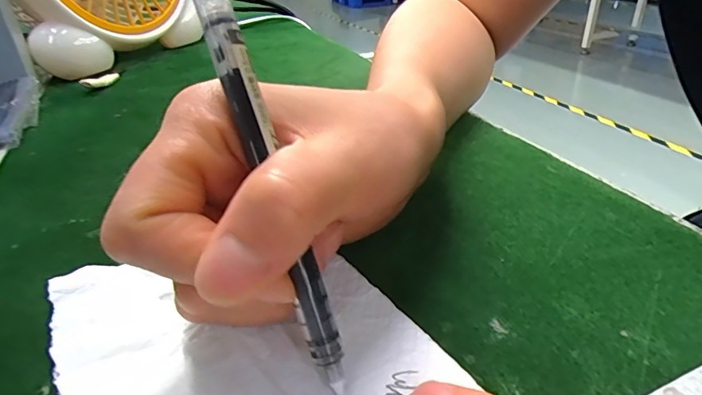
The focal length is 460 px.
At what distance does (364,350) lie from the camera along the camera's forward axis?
14.6 cm

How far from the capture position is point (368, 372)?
13.8 cm

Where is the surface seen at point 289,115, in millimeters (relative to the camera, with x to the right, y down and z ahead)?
(-18, -24, 135)

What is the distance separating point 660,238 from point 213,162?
0.176 m

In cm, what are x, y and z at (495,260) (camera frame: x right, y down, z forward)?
(5.7, 2.5, 18.2)

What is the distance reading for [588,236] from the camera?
0.191 meters

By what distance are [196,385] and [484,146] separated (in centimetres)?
20.5

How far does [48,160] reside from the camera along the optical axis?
282 millimetres

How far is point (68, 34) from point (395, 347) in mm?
439

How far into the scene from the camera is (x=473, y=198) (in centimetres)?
22.2

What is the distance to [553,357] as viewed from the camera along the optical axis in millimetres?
141

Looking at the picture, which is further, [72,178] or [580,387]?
[72,178]

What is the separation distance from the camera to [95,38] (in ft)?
1.467

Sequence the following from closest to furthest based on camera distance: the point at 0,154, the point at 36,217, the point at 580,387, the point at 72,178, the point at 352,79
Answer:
the point at 580,387, the point at 36,217, the point at 72,178, the point at 0,154, the point at 352,79

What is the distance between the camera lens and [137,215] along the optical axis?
11.1cm

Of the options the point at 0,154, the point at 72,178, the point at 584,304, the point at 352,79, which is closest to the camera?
the point at 584,304

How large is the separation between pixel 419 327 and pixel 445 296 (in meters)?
0.020

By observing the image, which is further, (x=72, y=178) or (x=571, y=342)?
(x=72, y=178)

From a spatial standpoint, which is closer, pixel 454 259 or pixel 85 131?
pixel 454 259

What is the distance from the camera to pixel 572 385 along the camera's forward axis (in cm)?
13.3

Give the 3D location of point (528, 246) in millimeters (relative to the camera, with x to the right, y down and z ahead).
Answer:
(73, 20, 189)

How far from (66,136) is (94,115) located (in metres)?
0.040

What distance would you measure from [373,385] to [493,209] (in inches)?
4.32
